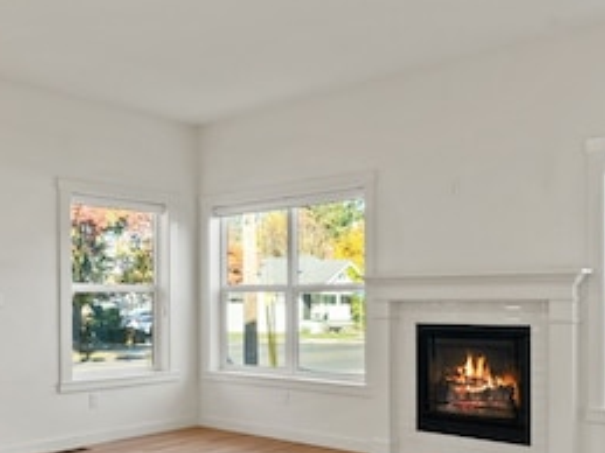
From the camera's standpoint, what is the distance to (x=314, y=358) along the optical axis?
20.0 ft

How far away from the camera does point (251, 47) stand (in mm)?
4970

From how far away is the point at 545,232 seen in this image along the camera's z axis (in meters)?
4.59

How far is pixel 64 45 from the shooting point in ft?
16.5

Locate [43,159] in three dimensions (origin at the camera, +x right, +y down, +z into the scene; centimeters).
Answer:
(-203, -50, 604)

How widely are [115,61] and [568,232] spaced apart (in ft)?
10.8

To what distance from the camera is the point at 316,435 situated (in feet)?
19.1

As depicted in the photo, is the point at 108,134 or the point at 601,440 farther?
the point at 108,134

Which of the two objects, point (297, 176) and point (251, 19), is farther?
point (297, 176)

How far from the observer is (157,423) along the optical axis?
6.53m

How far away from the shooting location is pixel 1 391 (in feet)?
18.5

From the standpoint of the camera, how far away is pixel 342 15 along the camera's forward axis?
439 cm

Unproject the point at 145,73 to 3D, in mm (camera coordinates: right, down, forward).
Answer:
(-1116, -1092, 5565)

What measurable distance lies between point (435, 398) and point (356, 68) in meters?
2.46

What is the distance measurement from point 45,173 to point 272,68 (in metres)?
2.06

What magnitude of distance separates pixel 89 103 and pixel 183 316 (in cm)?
202

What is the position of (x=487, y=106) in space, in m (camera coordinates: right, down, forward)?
(1.27, -0.81, 4.97)

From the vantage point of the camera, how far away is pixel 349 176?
5.75 metres

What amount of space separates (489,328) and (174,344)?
3.11 metres

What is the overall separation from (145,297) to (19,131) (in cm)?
175

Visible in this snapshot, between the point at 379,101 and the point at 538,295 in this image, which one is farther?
the point at 379,101
